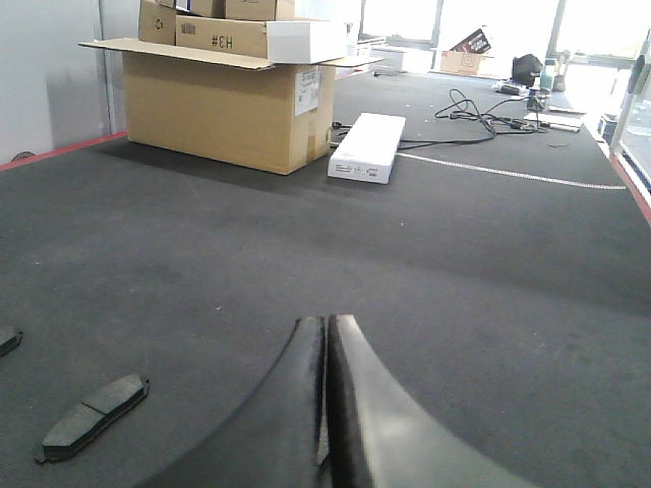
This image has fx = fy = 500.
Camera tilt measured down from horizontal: 26 deg
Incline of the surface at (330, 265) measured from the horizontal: 0 deg
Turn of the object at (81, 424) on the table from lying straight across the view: 63 deg
